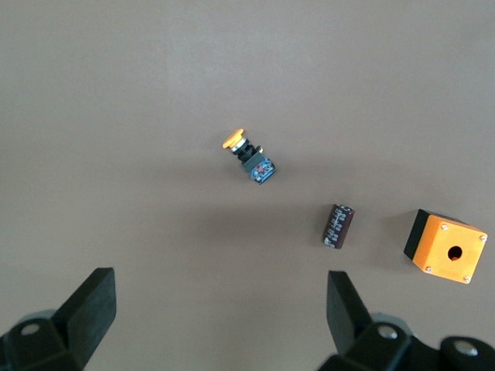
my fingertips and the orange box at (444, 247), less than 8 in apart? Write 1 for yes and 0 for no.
0
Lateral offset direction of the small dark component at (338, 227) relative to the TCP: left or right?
Right
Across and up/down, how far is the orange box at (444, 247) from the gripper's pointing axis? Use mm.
Right by 287 mm / down by 116 mm
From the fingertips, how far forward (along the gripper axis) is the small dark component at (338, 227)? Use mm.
357 mm
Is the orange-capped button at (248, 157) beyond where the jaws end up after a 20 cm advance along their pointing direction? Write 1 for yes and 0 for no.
1
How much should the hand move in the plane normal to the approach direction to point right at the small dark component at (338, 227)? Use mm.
Right by 146 mm / down by 99 mm
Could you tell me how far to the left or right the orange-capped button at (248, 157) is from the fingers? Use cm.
Right by 1.4 cm
